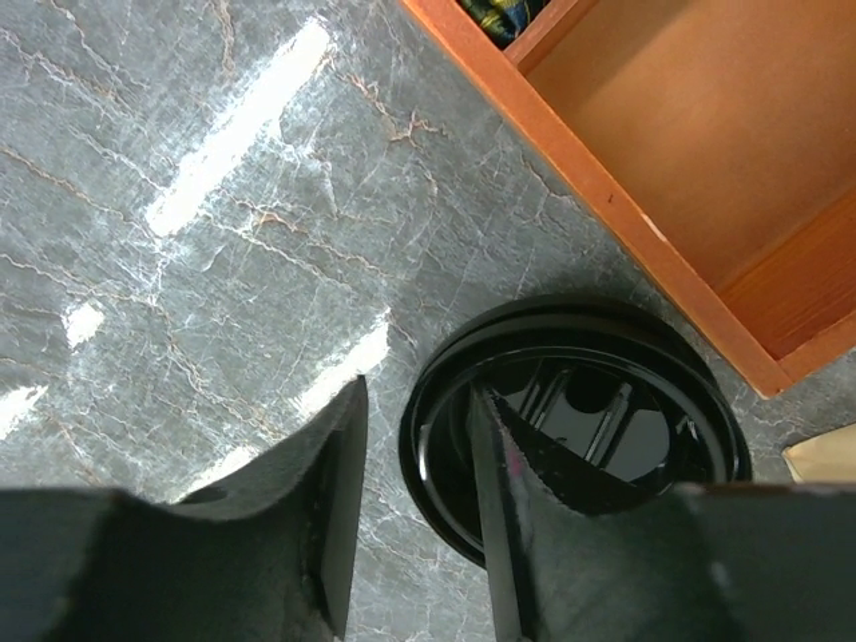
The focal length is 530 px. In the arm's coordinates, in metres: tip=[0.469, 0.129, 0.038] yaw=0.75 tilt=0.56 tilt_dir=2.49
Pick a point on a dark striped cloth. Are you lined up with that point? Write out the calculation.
Dark striped cloth: at (503, 19)
Where the gripper would land: (418, 395)
Error right in the picture ≈ 0.019 m
Error up in the picture ≈ 0.090 m
Picture right, in the arm's axes = (cos(yaw), sin(yaw)) = (cos(0.75), sin(0.75)) = (0.732, 0.682)
Picture up, in the arm's axes = (-sin(yaw), cos(yaw)) = (-0.682, 0.732)
Move = error right * picture right + error up * picture up = 0.019 * (0.732, 0.682) + 0.090 * (-0.682, 0.732) = (-0.047, 0.079) m
New position = tip + move = (0.469, 0.129) + (-0.047, 0.079) = (0.422, 0.208) m
Length of the move = sqrt((-0.047)^2 + 0.079^2) = 0.092 m
Lined up (within 0.02 m)? 0.092 >= 0.02, so no
